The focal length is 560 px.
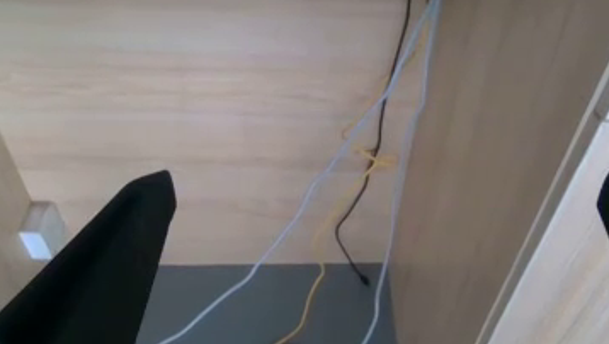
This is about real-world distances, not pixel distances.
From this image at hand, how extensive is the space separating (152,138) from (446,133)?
0.536 metres

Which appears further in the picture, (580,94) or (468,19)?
(468,19)

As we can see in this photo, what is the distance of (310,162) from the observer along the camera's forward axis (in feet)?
3.600

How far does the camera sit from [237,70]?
38.04 inches

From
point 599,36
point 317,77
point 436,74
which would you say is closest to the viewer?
point 599,36

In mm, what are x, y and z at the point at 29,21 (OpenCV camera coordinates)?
(-407, -223, 921)

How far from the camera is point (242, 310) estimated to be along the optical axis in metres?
1.213

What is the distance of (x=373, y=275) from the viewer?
125.7 cm

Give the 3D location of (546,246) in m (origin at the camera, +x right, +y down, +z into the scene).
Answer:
(0.222, 0.068, 0.505)

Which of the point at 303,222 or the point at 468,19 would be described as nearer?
the point at 468,19

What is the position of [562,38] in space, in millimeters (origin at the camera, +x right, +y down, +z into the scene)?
(212, -109, 463)

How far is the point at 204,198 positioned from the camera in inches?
45.88

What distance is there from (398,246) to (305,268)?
23.9cm

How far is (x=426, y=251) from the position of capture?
0.919m

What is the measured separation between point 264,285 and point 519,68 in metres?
0.833

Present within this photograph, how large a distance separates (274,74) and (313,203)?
0.310 m

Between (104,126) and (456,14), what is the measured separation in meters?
0.631

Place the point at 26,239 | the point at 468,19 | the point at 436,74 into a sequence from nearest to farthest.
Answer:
the point at 468,19 → the point at 436,74 → the point at 26,239

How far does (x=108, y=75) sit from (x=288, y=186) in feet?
1.233

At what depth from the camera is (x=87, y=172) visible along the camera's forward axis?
1123 mm

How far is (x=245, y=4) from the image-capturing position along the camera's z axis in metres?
0.892

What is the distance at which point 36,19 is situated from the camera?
36.15 inches

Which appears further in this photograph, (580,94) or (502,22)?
(502,22)
